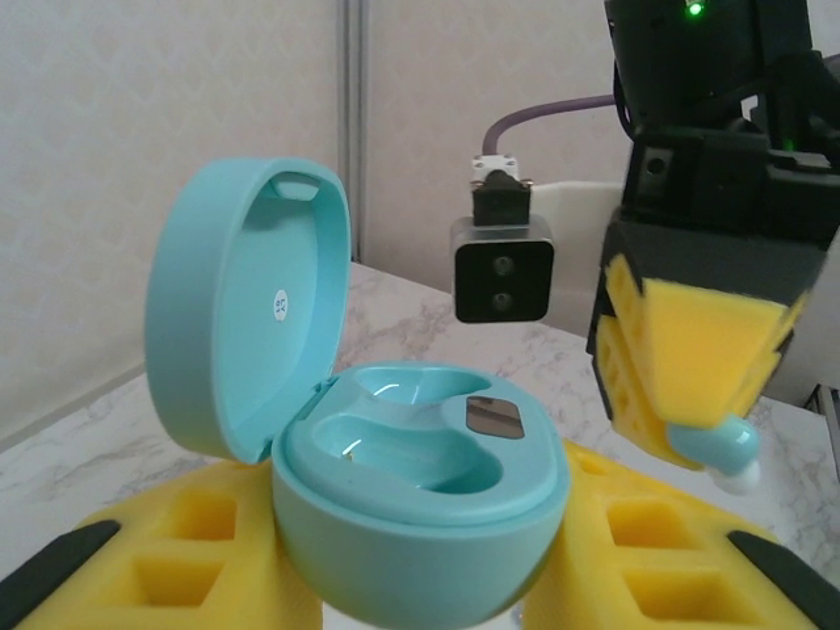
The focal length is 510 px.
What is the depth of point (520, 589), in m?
0.062
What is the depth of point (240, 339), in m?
0.074
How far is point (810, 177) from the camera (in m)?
0.155
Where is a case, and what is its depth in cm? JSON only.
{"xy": [420, 505], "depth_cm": 5.4}
